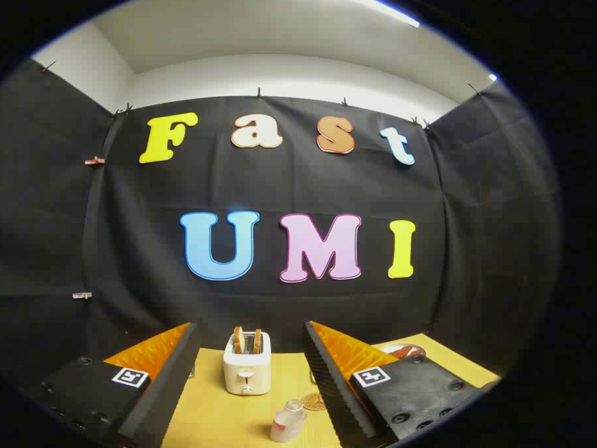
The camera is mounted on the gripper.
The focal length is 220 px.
From the camera, how far is the white toaster at (x=247, y=372)? 0.387 meters
Between the surface at (x=243, y=88) and the surface at (x=277, y=344), which is further from where the shot was taken? The surface at (x=243, y=88)
Would you say the surface at (x=303, y=117) lies more than 2.1 meters from where the camera is? (Y/N) N
In terms of distance from the camera, does the surface at (x=227, y=268) exceed the surface at (x=373, y=287)? (Y/N) N
The surface at (x=422, y=153) vs the surface at (x=392, y=213), which is nearer the lens? The surface at (x=392, y=213)
What's the straight distance from the surface at (x=373, y=287) over to the white toaster at (x=247, y=372)? 0.682 meters
